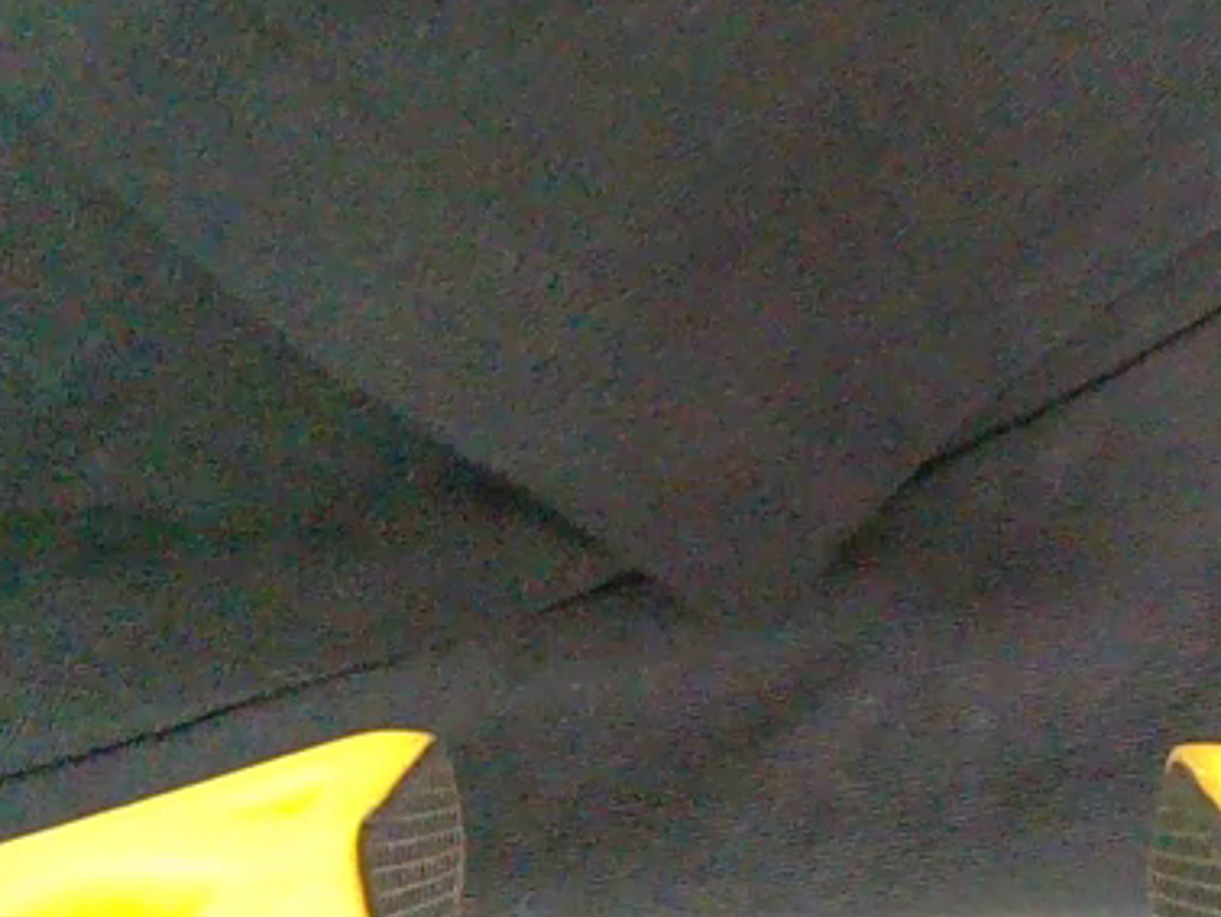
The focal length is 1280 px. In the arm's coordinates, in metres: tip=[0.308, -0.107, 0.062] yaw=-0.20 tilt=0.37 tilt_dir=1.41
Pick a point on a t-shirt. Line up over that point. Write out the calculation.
T-shirt: at (850, 199)
Where the gripper would land: (812, 610)
Offset right in the image ≈ 0.004 m
Offset up in the image ≈ 0.046 m
Image right, in the arm's axes = (cos(yaw), sin(yaw)) = (cos(-0.20), sin(-0.20)) = (0.980, -0.199)
Image up, in the arm's axes = (-sin(yaw), cos(yaw)) = (0.199, 0.980)
Move = offset right × image right + offset up × image up = 0.004 × (0.980, -0.199) + 0.046 × (0.199, 0.980) = (0.013, 0.044) m
New position = tip + move = (0.308, -0.107) + (0.013, 0.044) = (0.321, -0.063) m
Length of the move = √(0.013² + 0.044²) = 0.046 m
Lined up to begin with (within 0.02 m)? 0.046 ≥ 0.02, so no
